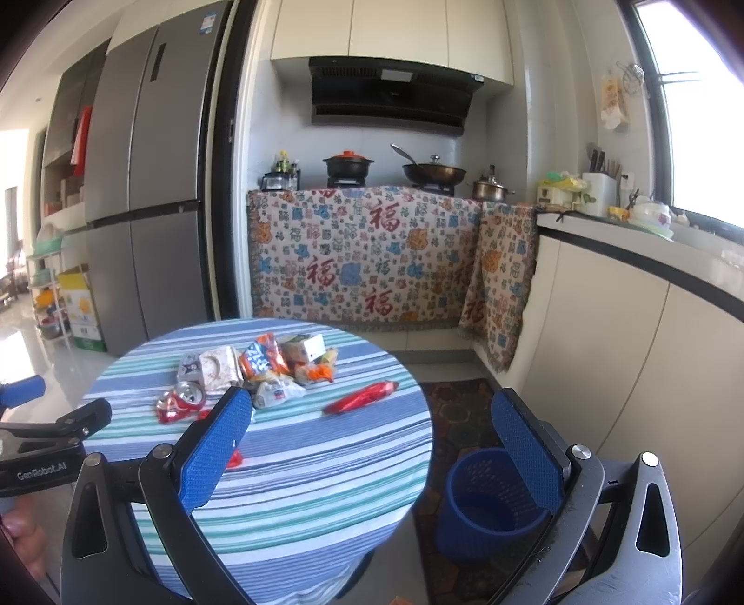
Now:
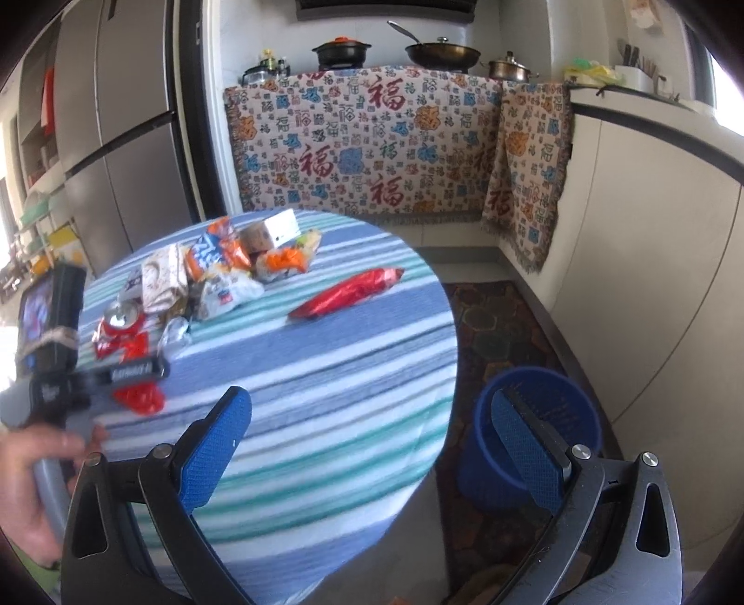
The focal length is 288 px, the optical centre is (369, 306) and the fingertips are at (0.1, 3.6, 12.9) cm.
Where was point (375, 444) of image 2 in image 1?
[384, 485]
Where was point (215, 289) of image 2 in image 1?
[272, 388]
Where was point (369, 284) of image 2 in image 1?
[376, 393]
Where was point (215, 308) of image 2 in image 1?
[271, 401]
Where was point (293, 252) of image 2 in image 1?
[325, 368]
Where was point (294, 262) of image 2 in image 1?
[327, 376]
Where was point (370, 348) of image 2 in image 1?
[378, 433]
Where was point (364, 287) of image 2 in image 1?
[373, 394]
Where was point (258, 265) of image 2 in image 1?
[298, 373]
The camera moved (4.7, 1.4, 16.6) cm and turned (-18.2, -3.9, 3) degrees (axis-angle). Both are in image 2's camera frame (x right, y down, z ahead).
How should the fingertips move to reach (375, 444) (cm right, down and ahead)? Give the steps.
Same point in image 1: (384, 485)
Lens distortion: too large to triangulate
Depth ≈ 18.7 cm
Right of the camera ≈ 0.5 cm
Down from the camera ≈ 9.7 cm
Offset = (right, down, depth) - fingertips = (0.5, 9.7, 18.7) - (0.1, 3.6, 12.9) = (0.4, 6.1, 5.8) cm
Between the fingers? no
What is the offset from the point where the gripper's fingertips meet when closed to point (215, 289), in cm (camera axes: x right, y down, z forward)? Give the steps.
Same point in image 1: (272, 388)
Lens distortion: too large to triangulate
Depth ≈ 27.4 cm
Right of the camera ≈ -16.4 cm
Down from the camera ≈ -1.9 cm
Offset = (right, down, depth) - fingertips = (-16.4, -1.9, 27.4) - (0.1, 3.6, 12.9) = (-16.5, -5.5, 14.5) cm
Between the fingers? no
